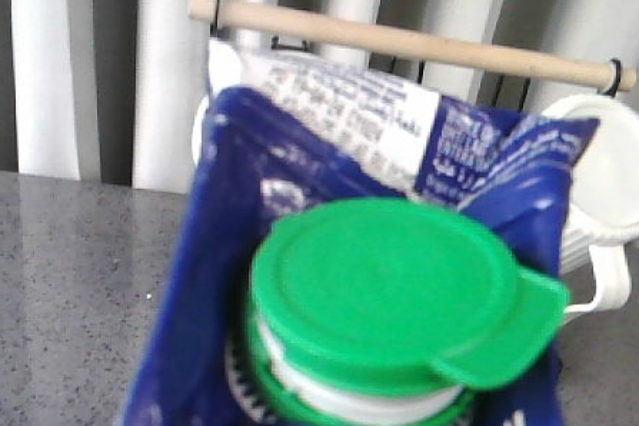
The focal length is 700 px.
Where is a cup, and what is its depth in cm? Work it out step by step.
Location: (621, 177)
Edges: (600, 96), (622, 304)
Apparent size = √((622 - 600)² + (304 - 96)²) = 209 px
Physical size ≈ 10.3 cm
Depth = focal length · physical size / apparent size = 700 · 10.3 / 209 = 34.5 cm
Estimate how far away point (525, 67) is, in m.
0.39
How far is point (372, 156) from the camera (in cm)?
9.1
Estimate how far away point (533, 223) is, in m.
0.08
